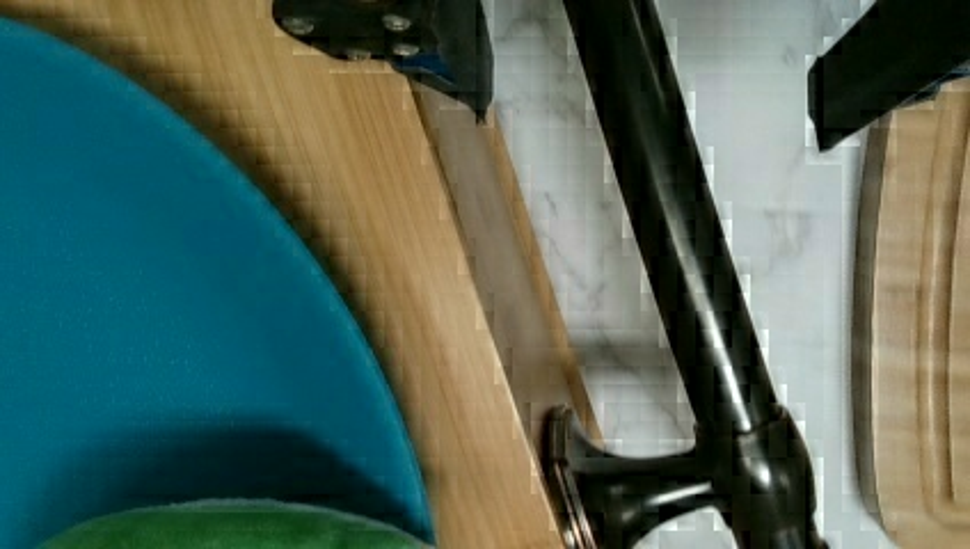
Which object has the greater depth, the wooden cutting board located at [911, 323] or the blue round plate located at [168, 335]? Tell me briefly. The wooden cutting board, I'd say.
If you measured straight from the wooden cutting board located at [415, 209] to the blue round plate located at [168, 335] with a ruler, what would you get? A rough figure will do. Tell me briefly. Straight line: 60 mm.
